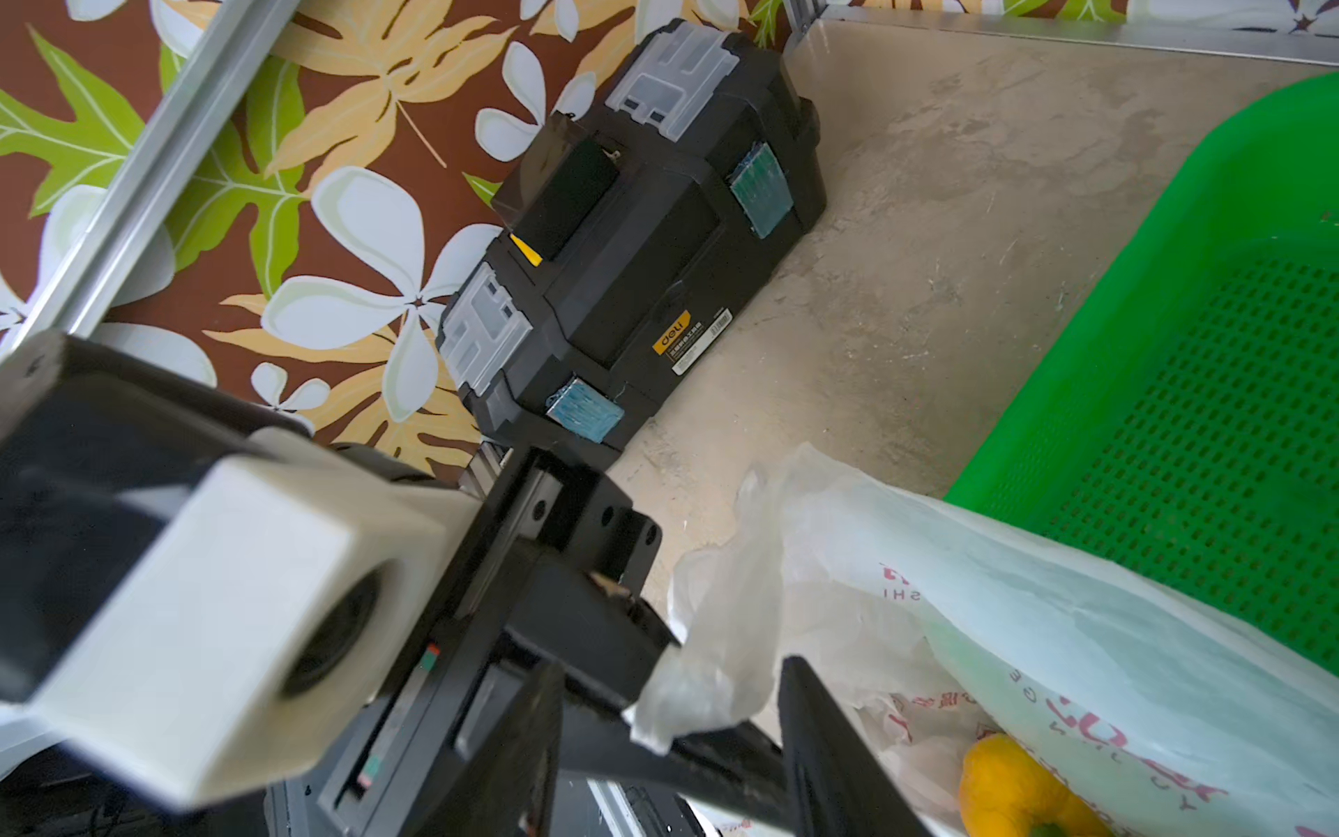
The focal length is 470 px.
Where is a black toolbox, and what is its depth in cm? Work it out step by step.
Pixel: (657, 201)
Edges: (474, 416), (780, 56)
Size in the image = √((780 − 474)² + (416 − 56)²) = 472 px
Physical size ≈ 38.7 cm
Depth = focal length × physical size ÷ size in the image = 470 × 38.7 ÷ 472 = 38.5 cm
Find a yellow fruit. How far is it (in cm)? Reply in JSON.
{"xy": [1011, 794], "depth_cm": 26.2}
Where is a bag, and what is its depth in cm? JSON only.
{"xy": [1146, 742], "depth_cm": 15.6}
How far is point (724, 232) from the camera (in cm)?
43.2
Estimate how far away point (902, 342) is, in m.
0.429
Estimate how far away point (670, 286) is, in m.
0.439
